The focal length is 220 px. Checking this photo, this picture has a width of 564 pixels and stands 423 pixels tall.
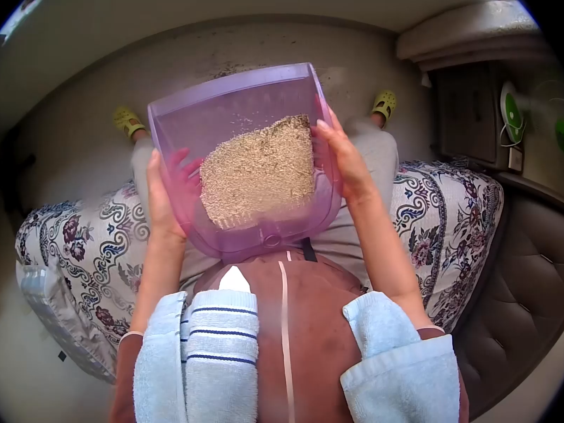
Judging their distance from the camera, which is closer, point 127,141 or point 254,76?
point 254,76

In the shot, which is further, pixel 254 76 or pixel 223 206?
pixel 223 206

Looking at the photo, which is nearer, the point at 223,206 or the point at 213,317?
the point at 213,317

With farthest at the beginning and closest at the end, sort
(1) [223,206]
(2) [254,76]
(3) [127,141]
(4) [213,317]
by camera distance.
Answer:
1. (3) [127,141]
2. (1) [223,206]
3. (2) [254,76]
4. (4) [213,317]

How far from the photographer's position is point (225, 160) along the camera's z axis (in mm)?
325

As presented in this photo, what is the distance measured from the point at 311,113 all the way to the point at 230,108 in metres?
0.13

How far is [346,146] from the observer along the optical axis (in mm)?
267

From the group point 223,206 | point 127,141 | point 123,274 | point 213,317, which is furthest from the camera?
point 127,141

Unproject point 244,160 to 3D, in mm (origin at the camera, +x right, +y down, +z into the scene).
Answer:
(-56, -80, 325)

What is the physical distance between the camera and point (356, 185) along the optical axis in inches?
11.06

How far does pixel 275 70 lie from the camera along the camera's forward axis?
0.923ft

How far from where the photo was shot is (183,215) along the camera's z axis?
10.61 inches

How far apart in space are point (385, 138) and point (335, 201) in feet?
0.84

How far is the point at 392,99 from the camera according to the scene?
2.435ft

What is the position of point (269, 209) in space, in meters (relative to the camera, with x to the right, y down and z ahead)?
(-0.019, -0.003, 0.351)

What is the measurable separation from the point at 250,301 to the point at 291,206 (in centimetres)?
19.5

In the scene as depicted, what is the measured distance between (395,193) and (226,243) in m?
0.42

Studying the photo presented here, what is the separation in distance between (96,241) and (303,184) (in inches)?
20.61

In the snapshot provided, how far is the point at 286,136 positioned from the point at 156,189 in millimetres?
204

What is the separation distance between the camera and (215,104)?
279mm

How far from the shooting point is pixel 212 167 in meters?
0.33

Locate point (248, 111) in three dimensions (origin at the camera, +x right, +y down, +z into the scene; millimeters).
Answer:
(-49, -150, 298)

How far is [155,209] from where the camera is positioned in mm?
245
